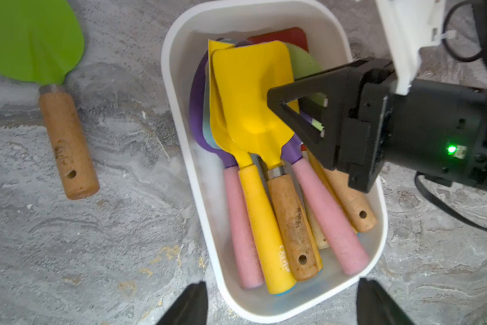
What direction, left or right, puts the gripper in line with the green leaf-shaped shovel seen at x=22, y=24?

Left

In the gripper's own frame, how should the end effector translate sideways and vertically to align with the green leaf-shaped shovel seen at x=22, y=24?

20.6 cm left / 7.3 cm up

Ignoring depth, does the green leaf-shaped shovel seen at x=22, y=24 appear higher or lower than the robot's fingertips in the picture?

Higher

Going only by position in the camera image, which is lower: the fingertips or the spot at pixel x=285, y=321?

The spot at pixel x=285, y=321

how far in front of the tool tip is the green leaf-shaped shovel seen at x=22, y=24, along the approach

Around 16.3 cm

